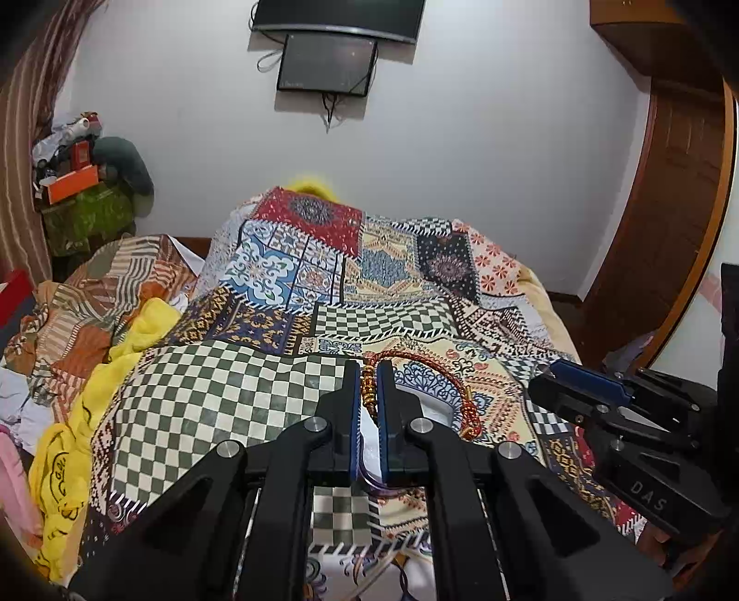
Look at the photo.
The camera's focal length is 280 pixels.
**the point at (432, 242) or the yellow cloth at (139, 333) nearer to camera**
The yellow cloth at (139, 333), I think.

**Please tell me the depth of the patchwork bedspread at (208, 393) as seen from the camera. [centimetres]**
Approximately 21.3 centimetres.

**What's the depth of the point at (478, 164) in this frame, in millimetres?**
1287 millimetres or so.

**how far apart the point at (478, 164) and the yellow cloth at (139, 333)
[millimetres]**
~1527 millimetres

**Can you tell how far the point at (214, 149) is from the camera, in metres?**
About 1.094 metres.

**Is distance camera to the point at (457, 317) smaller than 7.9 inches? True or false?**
false

